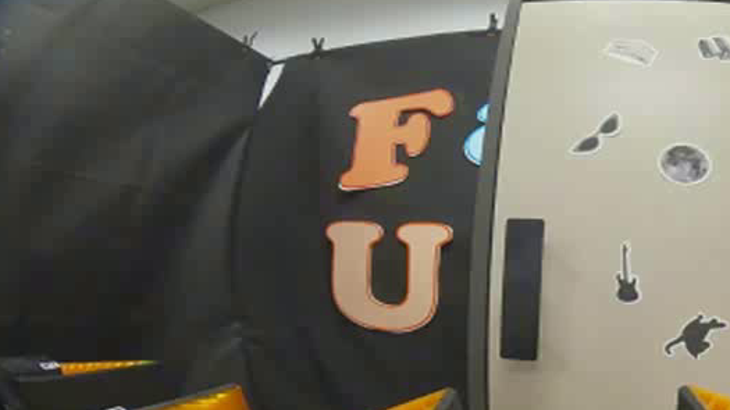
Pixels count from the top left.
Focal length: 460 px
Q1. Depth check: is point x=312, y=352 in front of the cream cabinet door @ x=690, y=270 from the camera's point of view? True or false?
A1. false

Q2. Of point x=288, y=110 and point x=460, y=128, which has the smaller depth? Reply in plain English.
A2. Looks like point x=460, y=128.

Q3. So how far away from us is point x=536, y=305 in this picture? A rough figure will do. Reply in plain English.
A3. Roughly 327 mm from the viewpoint.

